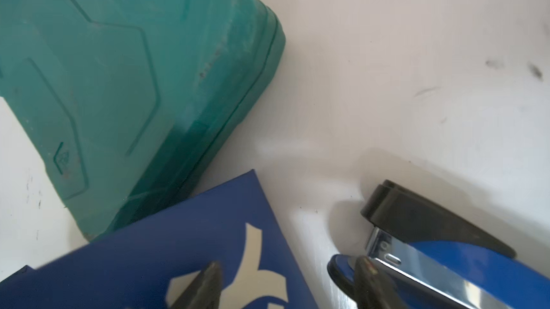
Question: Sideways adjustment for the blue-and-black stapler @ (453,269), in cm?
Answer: Roughly 8.1 centimeters right for the blue-and-black stapler @ (453,269).

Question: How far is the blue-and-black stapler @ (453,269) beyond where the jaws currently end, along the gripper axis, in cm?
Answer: 0.6 centimeters along the approach axis.

